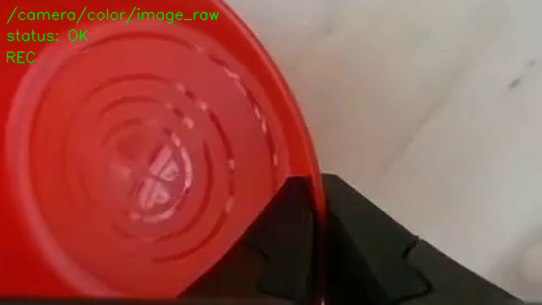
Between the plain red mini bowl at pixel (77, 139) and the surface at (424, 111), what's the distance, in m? around 0.108 m
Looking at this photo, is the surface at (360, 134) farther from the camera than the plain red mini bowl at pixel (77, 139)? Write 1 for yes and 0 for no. 1
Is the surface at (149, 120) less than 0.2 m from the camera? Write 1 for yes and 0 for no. 1
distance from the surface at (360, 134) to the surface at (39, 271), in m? around 0.108 m
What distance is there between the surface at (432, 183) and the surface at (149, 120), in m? around 0.095 m
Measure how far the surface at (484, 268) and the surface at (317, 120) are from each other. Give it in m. around 0.075 m
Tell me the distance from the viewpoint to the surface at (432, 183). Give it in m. around 0.167 m
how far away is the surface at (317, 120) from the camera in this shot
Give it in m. around 0.166 m
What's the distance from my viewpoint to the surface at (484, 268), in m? around 0.172 m
